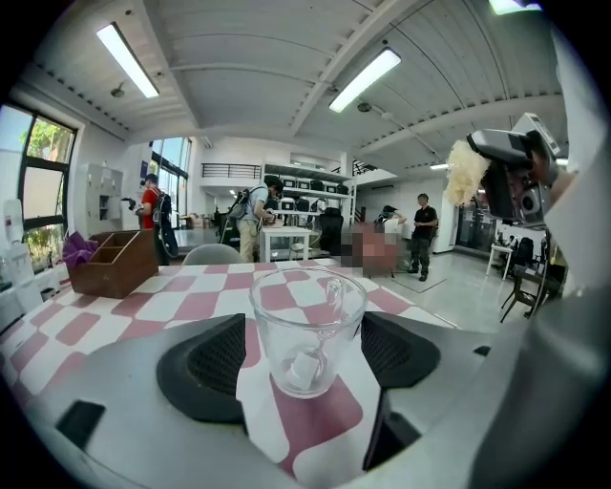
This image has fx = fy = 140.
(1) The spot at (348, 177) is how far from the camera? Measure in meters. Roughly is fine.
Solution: 3.0 meters
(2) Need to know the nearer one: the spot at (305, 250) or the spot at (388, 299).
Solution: The spot at (388, 299)
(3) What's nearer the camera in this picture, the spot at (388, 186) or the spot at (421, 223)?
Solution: The spot at (421, 223)
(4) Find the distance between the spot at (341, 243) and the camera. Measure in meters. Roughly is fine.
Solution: 2.9 meters
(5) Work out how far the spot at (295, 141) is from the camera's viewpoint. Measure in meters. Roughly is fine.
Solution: 2.9 meters
